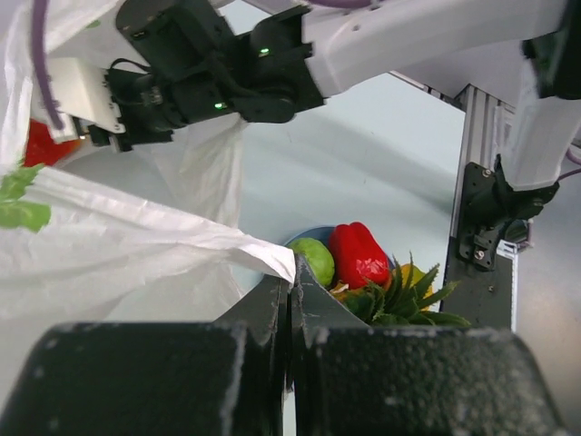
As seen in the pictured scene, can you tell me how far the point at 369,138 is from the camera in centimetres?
61.5

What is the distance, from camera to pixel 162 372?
3.2 centimetres

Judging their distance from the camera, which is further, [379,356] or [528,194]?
[528,194]

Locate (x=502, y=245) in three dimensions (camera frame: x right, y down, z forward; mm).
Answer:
(354, 42, 597)

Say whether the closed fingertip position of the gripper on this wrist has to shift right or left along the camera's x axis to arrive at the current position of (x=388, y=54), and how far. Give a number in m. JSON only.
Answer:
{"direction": "right", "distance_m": 0.078}

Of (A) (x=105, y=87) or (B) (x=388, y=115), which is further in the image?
(B) (x=388, y=115)

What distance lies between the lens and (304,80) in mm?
297

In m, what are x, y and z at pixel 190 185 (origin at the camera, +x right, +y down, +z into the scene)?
(-0.141, -0.048, 0.485)

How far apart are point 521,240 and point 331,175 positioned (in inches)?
13.85

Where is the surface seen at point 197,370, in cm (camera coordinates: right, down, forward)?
(-0.9, 1.4, 3.2)

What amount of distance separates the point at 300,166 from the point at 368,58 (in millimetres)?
276

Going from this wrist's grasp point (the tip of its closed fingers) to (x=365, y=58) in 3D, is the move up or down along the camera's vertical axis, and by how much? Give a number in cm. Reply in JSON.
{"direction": "up", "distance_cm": 14.8}

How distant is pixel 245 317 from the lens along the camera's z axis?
0.08m

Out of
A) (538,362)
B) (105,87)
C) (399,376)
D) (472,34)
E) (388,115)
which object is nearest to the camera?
(399,376)

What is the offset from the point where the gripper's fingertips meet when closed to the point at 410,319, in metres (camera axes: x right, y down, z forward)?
(0.110, 0.073, 0.176)

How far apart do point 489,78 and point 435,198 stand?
0.33 metres

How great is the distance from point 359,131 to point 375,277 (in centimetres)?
29.1

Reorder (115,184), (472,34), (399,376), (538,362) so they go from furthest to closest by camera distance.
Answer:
(538,362)
(115,184)
(472,34)
(399,376)

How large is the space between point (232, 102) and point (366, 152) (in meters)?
0.34

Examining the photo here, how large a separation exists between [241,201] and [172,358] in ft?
1.55

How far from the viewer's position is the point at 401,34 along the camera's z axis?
267 millimetres

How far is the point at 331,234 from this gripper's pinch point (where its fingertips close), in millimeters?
317

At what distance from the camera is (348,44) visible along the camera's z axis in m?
0.28

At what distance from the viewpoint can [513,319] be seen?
54.3cm

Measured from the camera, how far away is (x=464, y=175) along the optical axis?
635mm

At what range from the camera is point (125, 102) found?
0.34 metres

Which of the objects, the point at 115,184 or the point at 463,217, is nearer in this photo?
the point at 115,184
